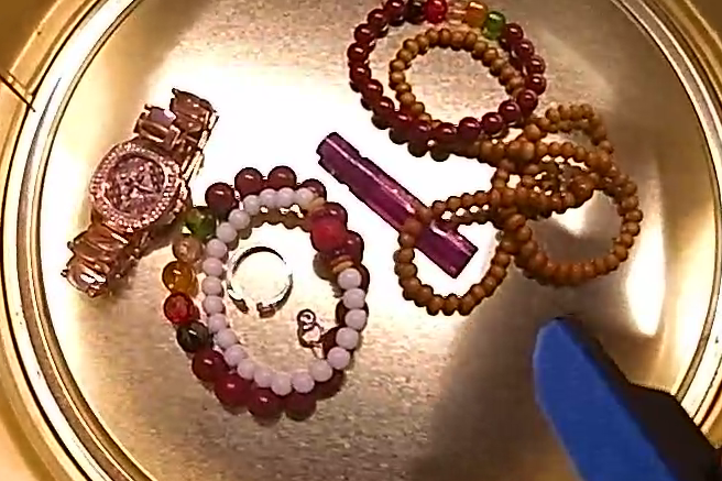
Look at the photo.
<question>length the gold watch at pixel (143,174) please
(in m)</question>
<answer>That's around 0.073 meters.</answer>
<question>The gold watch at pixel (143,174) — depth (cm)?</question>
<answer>Somewhere near 21.4 centimeters.</answer>
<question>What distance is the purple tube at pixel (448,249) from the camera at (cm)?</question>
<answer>Depth: 19.9 centimeters.</answer>
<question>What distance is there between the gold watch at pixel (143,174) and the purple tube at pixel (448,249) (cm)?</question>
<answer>9.8 centimeters</answer>
